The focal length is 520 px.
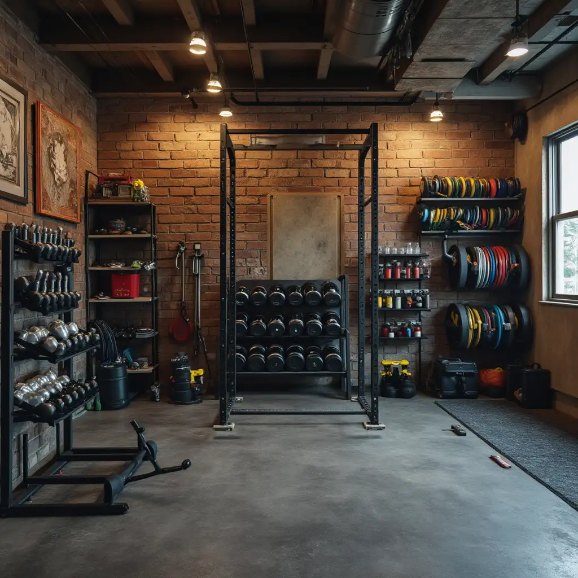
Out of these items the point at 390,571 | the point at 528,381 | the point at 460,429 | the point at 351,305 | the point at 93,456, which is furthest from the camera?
the point at 351,305

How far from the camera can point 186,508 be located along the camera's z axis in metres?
3.09

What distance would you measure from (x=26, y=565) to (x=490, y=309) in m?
5.20

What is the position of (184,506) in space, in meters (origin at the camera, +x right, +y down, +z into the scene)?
(-0.62, 1.30, 3.13)

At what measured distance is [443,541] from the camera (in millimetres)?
2682

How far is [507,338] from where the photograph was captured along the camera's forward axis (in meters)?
5.95

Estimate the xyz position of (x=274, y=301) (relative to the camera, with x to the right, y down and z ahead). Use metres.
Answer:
(-0.15, 0.13, 5.52)

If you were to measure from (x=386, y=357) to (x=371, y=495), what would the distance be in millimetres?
3305

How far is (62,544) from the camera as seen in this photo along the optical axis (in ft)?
8.80

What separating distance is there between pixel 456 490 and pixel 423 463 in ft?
1.67

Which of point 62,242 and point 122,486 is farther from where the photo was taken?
point 62,242

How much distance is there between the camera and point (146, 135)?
21.0 ft

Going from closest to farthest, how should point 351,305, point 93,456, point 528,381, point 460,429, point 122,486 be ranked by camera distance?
point 122,486 → point 93,456 → point 460,429 → point 528,381 → point 351,305

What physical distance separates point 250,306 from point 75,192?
2.19 m

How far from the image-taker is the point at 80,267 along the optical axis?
5805mm

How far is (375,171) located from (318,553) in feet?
10.4

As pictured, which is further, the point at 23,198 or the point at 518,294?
the point at 518,294

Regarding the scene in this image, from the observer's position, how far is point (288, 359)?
520 centimetres

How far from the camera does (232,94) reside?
20.4 feet

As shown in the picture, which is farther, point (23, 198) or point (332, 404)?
point (332, 404)

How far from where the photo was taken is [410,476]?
3600 millimetres

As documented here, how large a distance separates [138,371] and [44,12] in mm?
3644

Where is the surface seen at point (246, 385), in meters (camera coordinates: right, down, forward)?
(-0.52, 1.19, 6.40)
